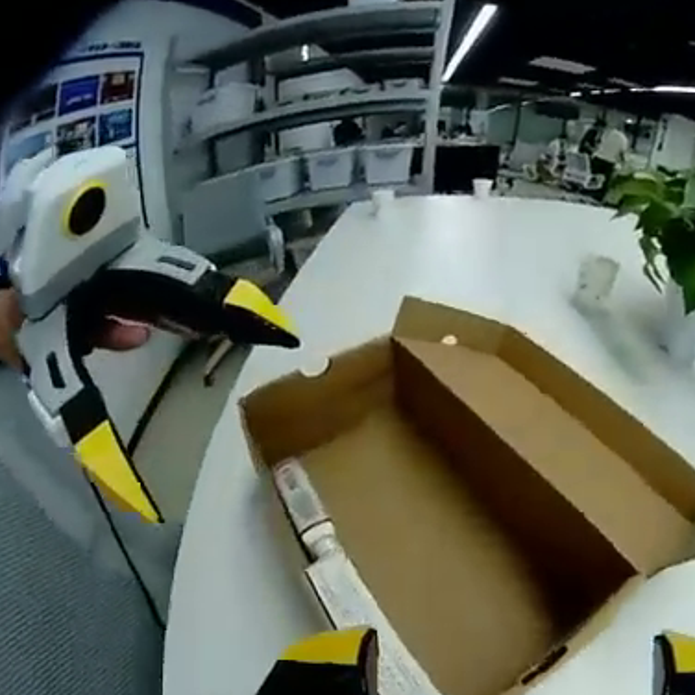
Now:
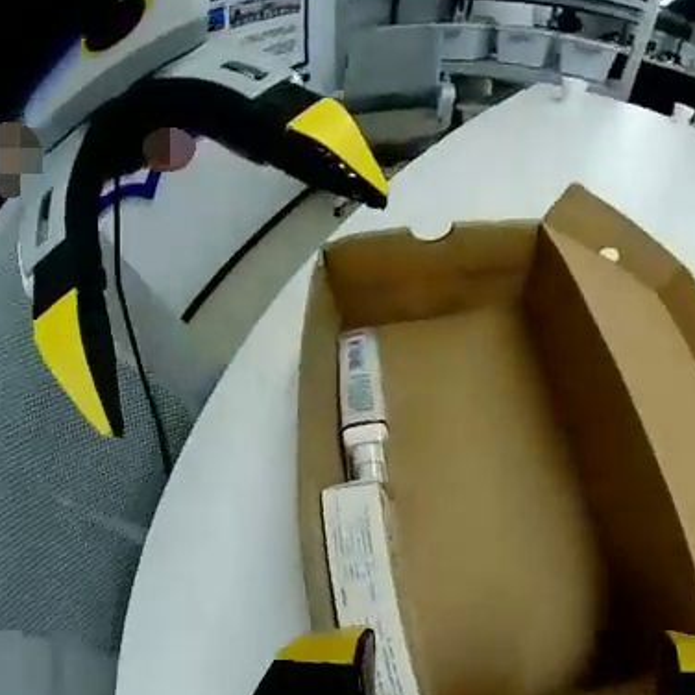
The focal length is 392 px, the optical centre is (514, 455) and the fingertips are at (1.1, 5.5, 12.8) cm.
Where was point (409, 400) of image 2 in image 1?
[342, 499]
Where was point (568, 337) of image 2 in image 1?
[439, 411]
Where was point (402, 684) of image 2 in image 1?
[417, 679]
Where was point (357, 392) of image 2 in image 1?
[301, 504]
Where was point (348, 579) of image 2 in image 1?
[345, 617]
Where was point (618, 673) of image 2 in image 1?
[573, 621]
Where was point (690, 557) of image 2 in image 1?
[600, 533]
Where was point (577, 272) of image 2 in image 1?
[430, 363]
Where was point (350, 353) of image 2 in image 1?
[285, 479]
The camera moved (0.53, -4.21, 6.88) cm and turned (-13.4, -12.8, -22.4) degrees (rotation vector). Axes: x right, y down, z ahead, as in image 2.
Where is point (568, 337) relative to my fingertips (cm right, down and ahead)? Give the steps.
Match in image 1: (439, 411)
Lens distortion: too large to triangulate
Estimated depth ~ 23.5 cm
Right of the camera ~ 3.3 cm
Down from the camera ~ -7.4 cm
From the fingertips = (right, down, depth) - fingertips = (3.3, -7.4, 23.5) - (1.1, 5.5, 12.8) = (2.2, -12.9, 10.7) cm
Between the fingers? no
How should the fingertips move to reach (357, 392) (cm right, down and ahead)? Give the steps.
Match in image 1: (301, 504)
Lens distortion: too large to triangulate
Estimated depth ~ 22.5 cm
Right of the camera ~ -9.7 cm
Down from the camera ~ -3.9 cm
From the fingertips = (right, down, depth) - fingertips = (-9.7, -3.9, 22.5) - (1.1, 5.5, 12.8) = (-10.8, -9.4, 9.7) cm
Between the fingers? no
